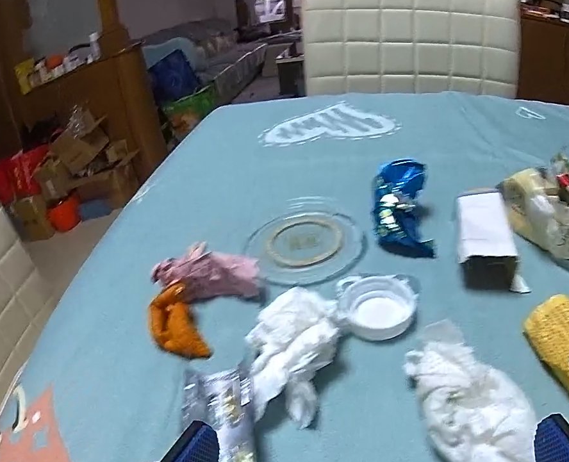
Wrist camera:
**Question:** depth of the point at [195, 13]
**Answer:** Roughly 454.0 centimeters from the viewpoint.

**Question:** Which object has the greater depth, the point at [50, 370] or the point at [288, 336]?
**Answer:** The farther one is the point at [50, 370].

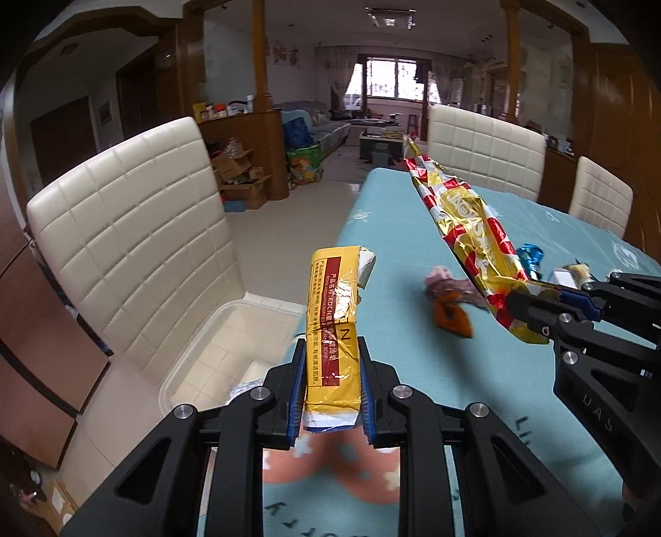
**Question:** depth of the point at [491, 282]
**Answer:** Roughly 13.8 centimeters from the viewpoint.

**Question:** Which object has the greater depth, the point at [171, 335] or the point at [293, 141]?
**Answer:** The farther one is the point at [293, 141].

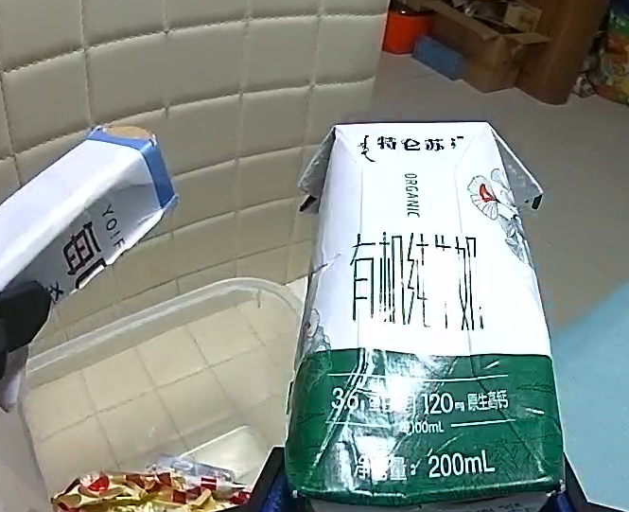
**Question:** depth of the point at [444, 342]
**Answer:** Roughly 10.3 centimeters from the viewpoint.

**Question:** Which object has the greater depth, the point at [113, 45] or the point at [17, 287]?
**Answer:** The farther one is the point at [113, 45].

